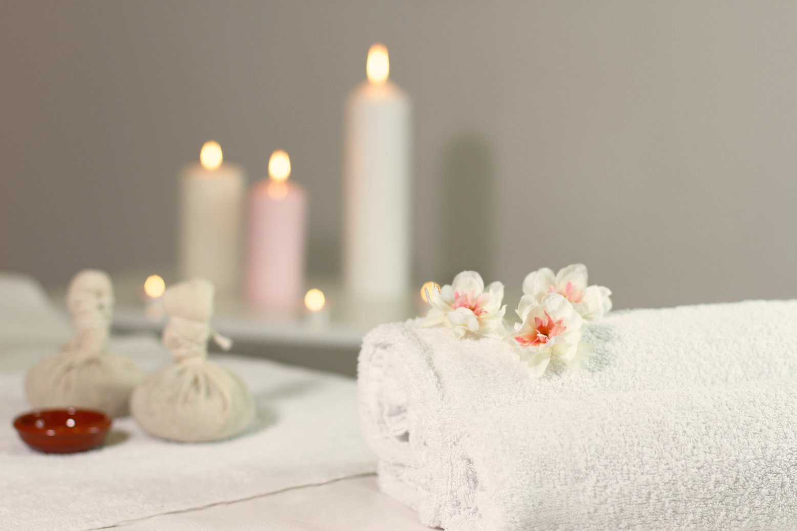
1. what is distance of the flower cluster at (535, 312) to the camera
A: 137.9 centimetres
B: 79.8 centimetres
C: 26.7 centimetres
D: 46.2 centimetres
B
2. is the white pillar candle at (378, 186) more distant from the lens than the red ceramic dish
A: No
B: Yes
B
3. Estimate how far the pink pillar candle at (276, 240) lies from the red ceramic dish at (63, 429) in the physical scene.
A: 53.5 centimetres
B: 76.5 centimetres
A
4. In three-dimensional space, how far apart are the white pillar candle at (378, 186) and the flower cluster at (535, 312)?
A: 18.8 centimetres
B: 42.4 centimetres
C: 63.6 centimetres
D: 28.2 centimetres
C
5. From the camera's viewpoint, is the spot at (741, 349) closer in than the pink pillar candle at (276, 240)?
A: No
B: Yes
B
6. Please report the distance between the lens and the spot at (0, 189).
A: 393.4 centimetres
B: 189.9 centimetres
B
7. Tell which is farther away: the spot at (637, 438) or the spot at (102, 216).
A: the spot at (637, 438)
B: the spot at (102, 216)
B
